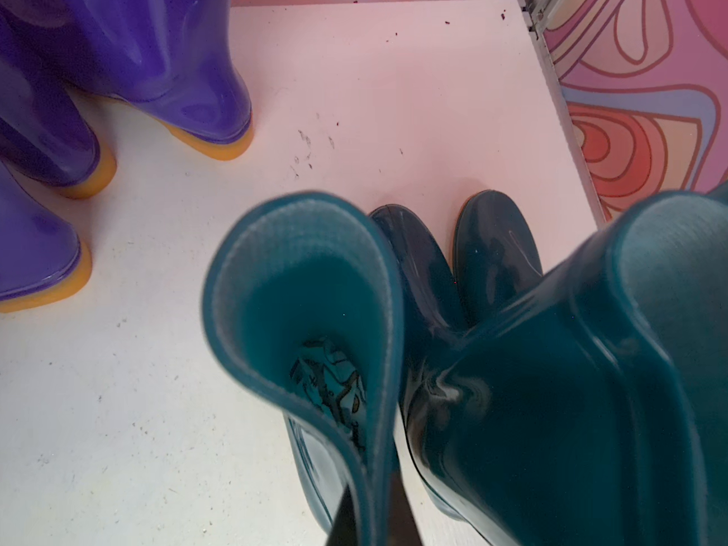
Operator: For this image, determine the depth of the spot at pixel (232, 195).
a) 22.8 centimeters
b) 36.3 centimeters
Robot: b
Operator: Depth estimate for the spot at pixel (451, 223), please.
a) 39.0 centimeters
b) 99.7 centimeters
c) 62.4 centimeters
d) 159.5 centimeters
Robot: a
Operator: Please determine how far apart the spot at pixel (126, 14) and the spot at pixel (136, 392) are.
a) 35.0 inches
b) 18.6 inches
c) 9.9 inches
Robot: c
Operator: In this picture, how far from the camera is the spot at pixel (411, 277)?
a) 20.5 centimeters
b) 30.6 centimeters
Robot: b
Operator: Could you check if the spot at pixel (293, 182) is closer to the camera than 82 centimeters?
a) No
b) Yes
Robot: b
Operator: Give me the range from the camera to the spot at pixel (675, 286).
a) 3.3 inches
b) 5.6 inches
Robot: a
